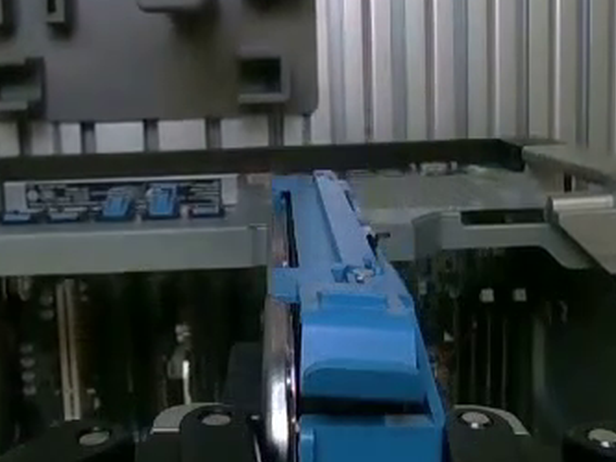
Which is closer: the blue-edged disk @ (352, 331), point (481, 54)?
The blue-edged disk @ (352, 331), I think.
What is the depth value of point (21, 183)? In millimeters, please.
Approximately 433mm.
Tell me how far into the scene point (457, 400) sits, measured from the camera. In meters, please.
Maybe 0.477m.
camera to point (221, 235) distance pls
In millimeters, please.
293mm.
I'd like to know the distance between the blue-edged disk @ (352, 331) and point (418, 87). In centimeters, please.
The distance is about 36.4cm.
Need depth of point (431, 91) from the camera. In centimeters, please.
Somewhere near 46.0cm.
